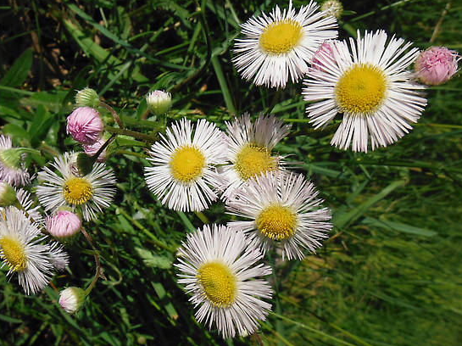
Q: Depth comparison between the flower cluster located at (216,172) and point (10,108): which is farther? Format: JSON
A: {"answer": "point (10,108)"}
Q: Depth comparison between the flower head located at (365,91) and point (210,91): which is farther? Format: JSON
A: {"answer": "point (210,91)"}
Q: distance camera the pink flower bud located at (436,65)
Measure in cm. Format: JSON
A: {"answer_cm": 8.8}
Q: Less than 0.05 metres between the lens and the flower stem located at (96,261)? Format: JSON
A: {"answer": false}
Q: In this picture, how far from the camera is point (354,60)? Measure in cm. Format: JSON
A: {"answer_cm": 9.5}
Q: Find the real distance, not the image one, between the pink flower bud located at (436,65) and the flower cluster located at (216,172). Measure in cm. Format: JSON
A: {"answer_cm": 4.4}
